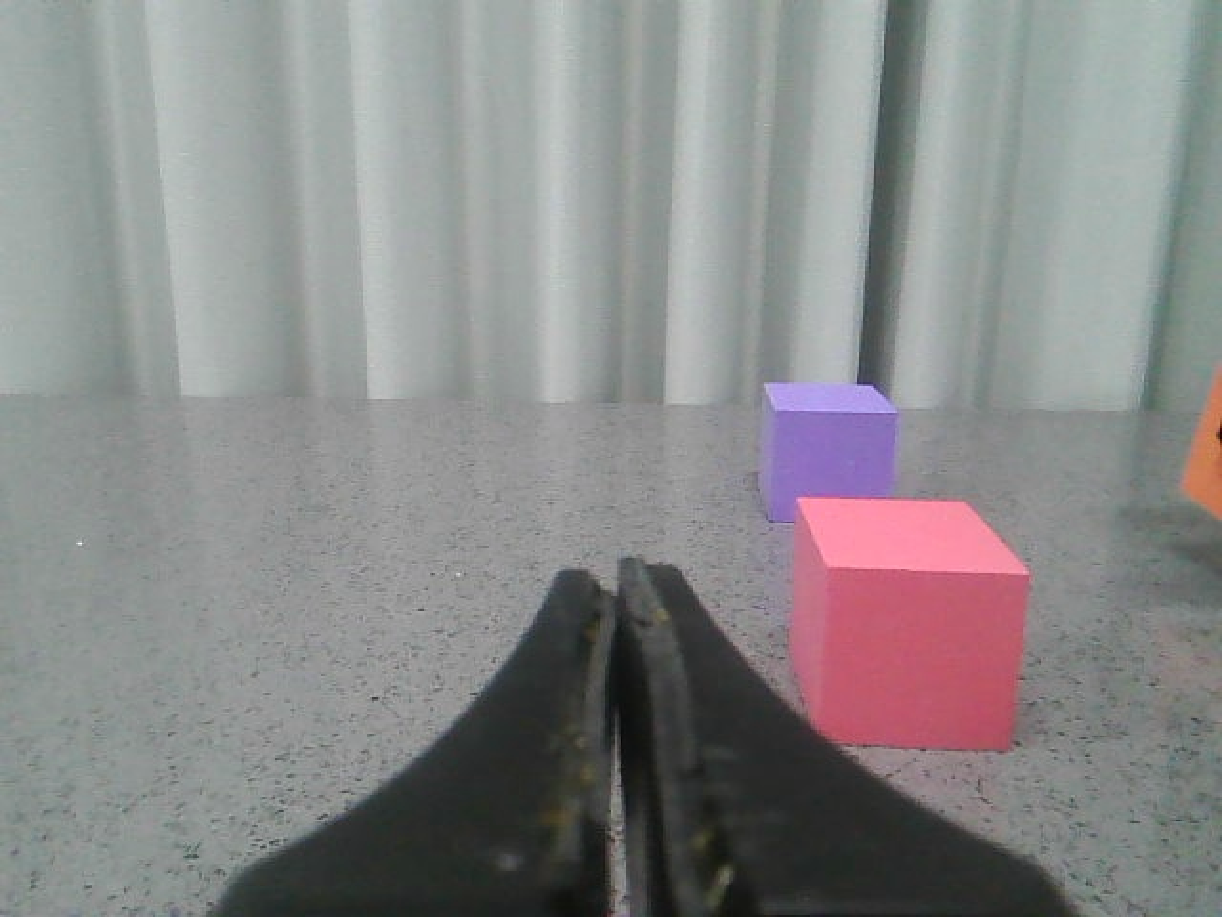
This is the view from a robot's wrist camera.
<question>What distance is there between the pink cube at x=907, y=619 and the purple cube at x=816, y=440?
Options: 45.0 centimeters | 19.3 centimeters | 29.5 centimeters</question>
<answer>19.3 centimeters</answer>
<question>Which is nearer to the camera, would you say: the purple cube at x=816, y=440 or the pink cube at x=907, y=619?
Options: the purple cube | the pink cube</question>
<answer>the pink cube</answer>
